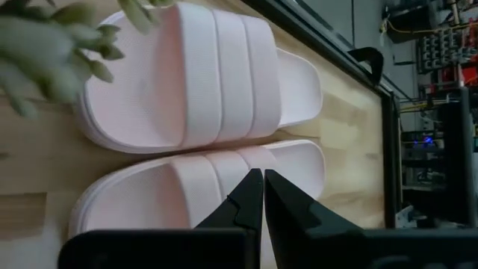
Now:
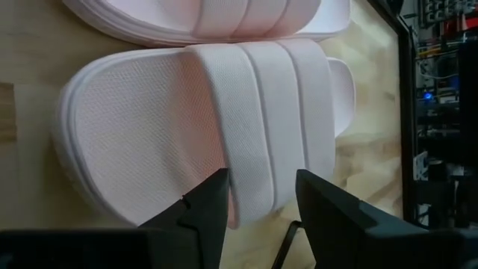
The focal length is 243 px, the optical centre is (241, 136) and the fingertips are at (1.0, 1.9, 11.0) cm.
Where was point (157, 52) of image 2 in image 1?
[150, 165]
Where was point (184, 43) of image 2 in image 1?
[172, 151]
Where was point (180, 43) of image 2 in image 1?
[169, 151]
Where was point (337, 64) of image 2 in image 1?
[308, 146]
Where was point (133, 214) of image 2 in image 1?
out of view
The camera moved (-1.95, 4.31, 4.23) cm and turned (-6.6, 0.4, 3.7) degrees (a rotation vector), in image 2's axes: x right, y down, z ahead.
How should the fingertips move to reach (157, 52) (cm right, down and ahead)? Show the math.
Same point in image 1: (150, 165)
Lens distortion: small
Without the rotation = (150, 165) rotated by (6.6, -0.4, -3.7) degrees = (150, 143)
Shift in y = 143 - 52 = 91 px
Pixels from centre = 143 - 136 = 7 px
Depth = (focal length · move down - pixels from centre · move ahead) / shift = (243 · 4.31 - 7 · 4.23) / 91 = (1047.33 - 29.61) / 91 = 1017.72 / 91 = 11.2 cm
Right of the camera = (x - centre x) · depth / focal length = (157 - 241) · 11.2 / 243 = -3.9 cm
Down from the camera = (y - centre y) · depth / focal length = (52 - 136) · 11.2 / 243 = -3.9 cm
Offset = (right, down, depth) - fingertips = (-3.9, -3.9, 11.2) - (1.0, 1.9, 11.0) = (-4.9, -5.8, 0.2) cm
Between the fingers? no
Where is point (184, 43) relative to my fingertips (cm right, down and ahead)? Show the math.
Same point in image 1: (172, 151)
Lens distortion: small
Without the rotation = (172, 151) rotated by (6.6, -0.4, -3.7) degrees = (170, 127)
Shift in y = 127 - 43 = 84 px
Pixels from centre = 127 - 136 = -9 px
Depth = (focal length · move down - pixels from centre · move ahead) / shift = (243 · 4.31 - (-9) · 4.23) / 84 = (1047.33 - (-38.07)) / 84 = 1085.4 / 84 = 12.9 cm
Right of the camera = (x - centre x) · depth / focal length = (184 - 241) · 12.9 / 243 = -3.0 cm
Down from the camera = (y - centre y) · depth / focal length = (43 - 136) · 12.9 / 243 = -4.9 cm
Offset = (right, down, depth) - fingertips = (-3.0, -4.9, 12.9) - (1.0, 1.9, 11.0) = (-4.0, -6.8, 1.9) cm
Between the fingers? no
